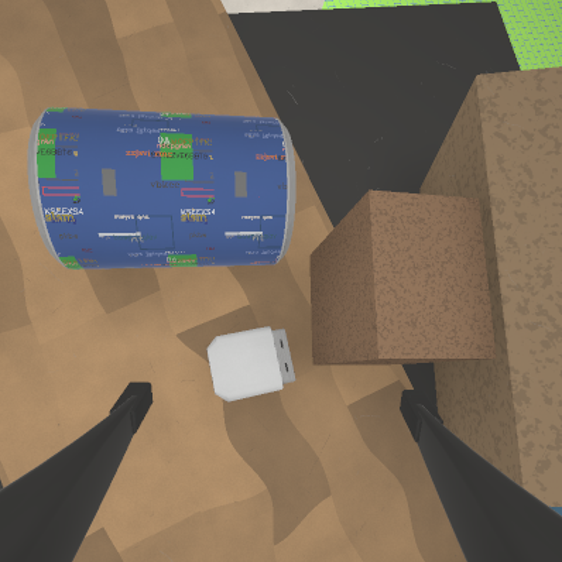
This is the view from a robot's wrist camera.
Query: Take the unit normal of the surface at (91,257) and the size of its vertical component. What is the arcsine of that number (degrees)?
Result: 13
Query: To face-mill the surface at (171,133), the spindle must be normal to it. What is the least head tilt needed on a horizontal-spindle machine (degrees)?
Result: 73
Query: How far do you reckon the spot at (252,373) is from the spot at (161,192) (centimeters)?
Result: 10.4
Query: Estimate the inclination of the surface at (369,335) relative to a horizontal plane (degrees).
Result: 90
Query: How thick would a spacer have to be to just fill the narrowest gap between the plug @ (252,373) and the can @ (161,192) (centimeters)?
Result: 3.5
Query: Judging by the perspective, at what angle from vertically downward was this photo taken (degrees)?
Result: 18
